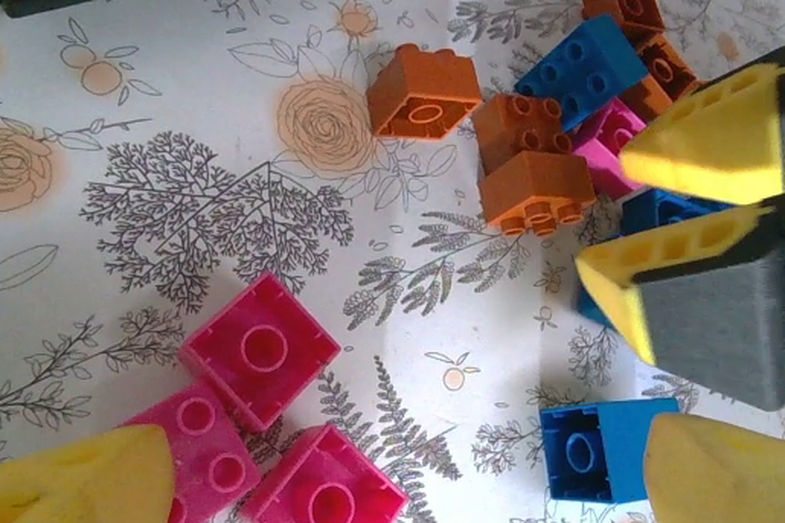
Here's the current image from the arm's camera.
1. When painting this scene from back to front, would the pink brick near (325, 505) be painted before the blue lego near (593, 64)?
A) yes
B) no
B
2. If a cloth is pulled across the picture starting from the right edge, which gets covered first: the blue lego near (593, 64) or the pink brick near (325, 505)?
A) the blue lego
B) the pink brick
A
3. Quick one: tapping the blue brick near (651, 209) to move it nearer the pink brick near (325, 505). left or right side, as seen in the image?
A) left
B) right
B
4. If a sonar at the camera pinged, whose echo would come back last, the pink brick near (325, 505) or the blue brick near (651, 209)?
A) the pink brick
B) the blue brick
B
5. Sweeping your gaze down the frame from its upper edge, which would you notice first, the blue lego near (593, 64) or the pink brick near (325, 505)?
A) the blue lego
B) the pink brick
A
